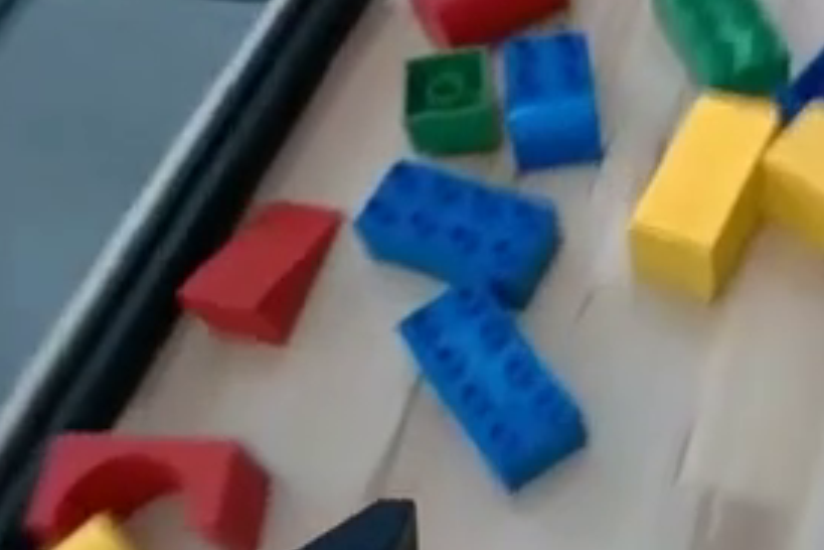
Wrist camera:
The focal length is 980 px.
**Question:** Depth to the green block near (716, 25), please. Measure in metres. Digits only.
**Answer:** 0.360

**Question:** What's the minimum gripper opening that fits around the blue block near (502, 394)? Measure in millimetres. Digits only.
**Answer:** 30

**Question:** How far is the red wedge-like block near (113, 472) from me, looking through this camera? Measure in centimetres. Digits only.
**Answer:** 29.5

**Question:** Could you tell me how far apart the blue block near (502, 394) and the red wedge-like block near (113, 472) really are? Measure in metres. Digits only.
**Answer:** 0.120

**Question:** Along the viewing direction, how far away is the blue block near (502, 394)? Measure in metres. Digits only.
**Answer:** 0.297

